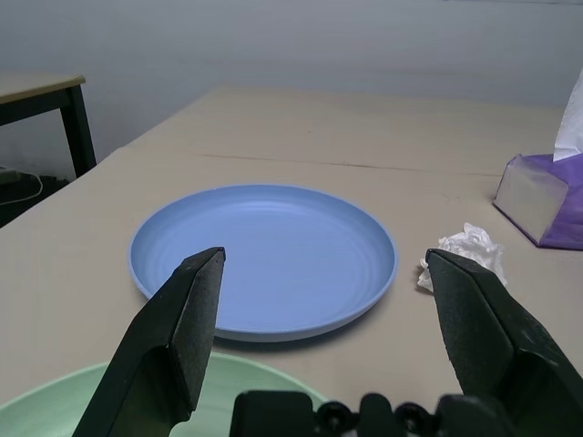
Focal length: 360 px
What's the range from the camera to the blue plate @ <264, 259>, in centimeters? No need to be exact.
28
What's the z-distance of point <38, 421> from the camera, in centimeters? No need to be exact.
15
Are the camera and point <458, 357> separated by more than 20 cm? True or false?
False
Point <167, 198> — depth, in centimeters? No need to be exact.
37
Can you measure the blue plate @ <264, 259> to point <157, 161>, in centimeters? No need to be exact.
27
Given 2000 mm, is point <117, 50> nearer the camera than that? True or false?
True
